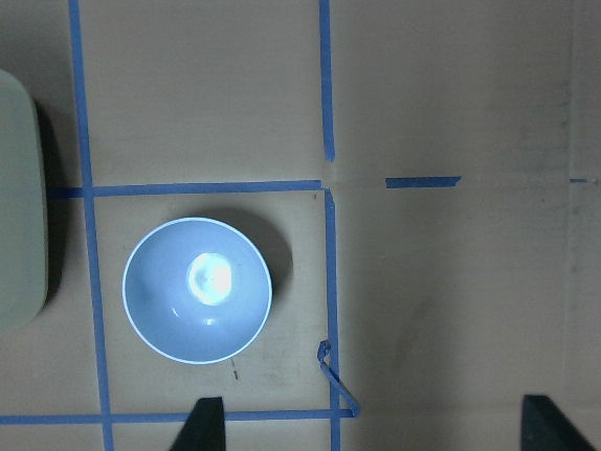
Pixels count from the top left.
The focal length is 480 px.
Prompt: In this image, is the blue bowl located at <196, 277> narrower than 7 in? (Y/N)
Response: Y

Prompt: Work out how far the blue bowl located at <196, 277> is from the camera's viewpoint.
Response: The camera is 48.4 cm from the blue bowl located at <196, 277>.

